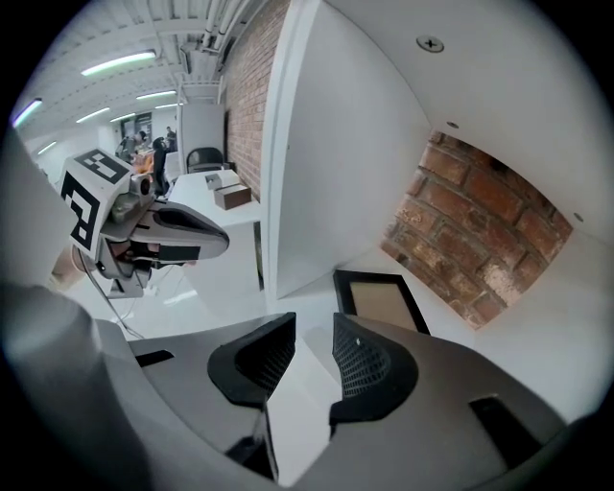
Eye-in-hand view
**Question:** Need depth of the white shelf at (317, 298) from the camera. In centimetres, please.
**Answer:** 16.2 cm

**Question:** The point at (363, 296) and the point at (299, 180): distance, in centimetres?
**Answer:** 15.4 cm

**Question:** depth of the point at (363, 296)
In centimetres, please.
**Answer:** 17.2 cm

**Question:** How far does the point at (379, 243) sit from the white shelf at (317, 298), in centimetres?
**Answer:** 26.4 cm

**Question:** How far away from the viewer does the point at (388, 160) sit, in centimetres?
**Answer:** 12.7 cm

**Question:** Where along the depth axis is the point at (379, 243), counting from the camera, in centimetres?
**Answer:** 35.6 cm

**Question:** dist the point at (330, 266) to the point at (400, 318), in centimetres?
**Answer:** 11.5 cm

